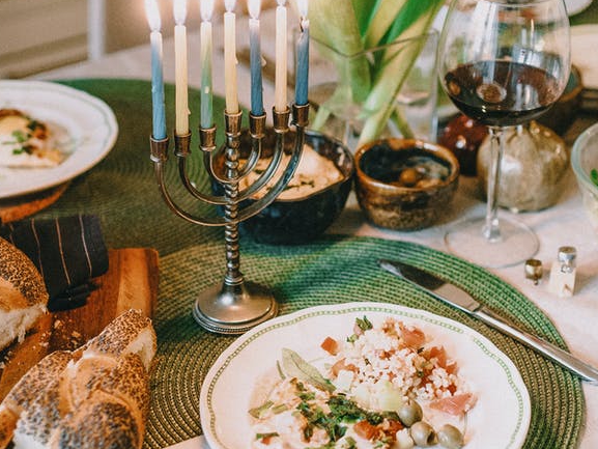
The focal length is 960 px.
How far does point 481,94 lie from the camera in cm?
113

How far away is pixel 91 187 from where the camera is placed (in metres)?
1.39

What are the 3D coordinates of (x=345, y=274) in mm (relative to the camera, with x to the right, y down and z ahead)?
(58, 62, 1187)

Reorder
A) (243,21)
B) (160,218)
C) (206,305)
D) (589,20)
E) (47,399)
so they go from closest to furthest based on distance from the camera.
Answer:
(47,399)
(206,305)
(160,218)
(243,21)
(589,20)

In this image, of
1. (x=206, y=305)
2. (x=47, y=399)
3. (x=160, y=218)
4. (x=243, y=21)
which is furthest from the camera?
(x=243, y=21)

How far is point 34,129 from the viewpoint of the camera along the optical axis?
1426 mm

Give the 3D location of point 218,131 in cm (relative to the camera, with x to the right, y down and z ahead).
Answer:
(-12, -14, 143)

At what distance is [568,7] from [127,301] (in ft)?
3.87

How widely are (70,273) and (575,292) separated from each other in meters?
0.60

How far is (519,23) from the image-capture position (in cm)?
108

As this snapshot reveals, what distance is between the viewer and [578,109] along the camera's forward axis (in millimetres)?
1474

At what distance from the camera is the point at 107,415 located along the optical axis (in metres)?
0.85

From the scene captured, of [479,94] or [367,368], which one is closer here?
[367,368]

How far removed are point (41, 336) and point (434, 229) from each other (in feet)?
1.71

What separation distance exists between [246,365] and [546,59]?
500mm

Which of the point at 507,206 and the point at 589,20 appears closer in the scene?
the point at 507,206

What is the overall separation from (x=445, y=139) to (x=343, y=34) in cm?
24

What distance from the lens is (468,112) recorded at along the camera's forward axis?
45.3 inches

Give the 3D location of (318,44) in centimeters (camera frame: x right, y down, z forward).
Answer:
(3, -25, 132)

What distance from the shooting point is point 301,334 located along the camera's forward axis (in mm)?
1031

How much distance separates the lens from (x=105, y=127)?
148 centimetres

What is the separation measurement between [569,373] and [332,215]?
0.37 metres

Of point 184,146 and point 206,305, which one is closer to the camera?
point 184,146
